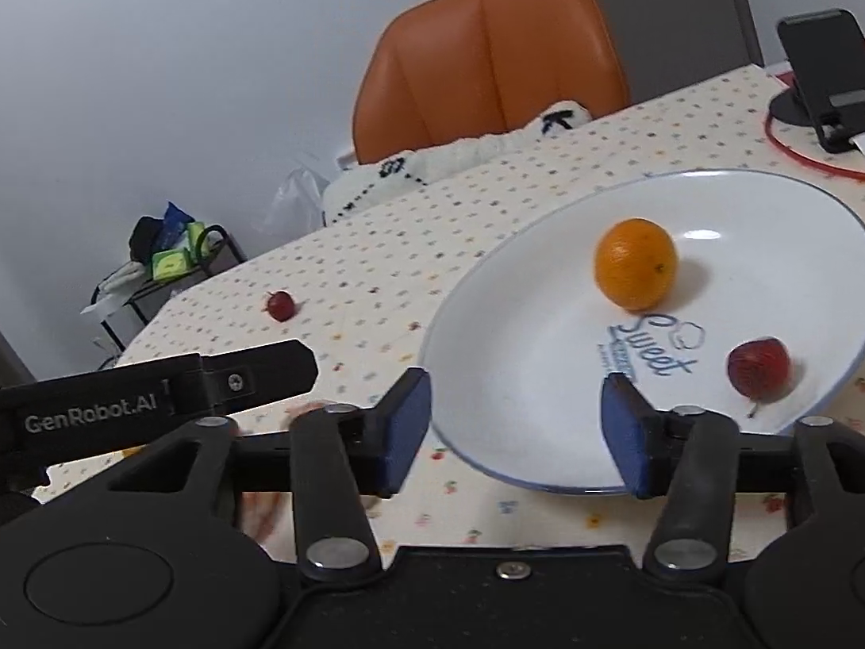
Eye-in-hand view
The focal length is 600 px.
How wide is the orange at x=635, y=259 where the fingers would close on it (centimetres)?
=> Approximately 4.0 centimetres.
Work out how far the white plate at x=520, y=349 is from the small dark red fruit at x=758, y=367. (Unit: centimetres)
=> Somewhere around 12.6 centimetres.
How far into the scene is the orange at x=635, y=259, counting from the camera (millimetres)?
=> I'd say 273 millimetres.
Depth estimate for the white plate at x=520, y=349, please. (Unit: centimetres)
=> It's 29.2 centimetres away.
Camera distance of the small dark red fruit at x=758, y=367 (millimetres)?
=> 200 millimetres or so.
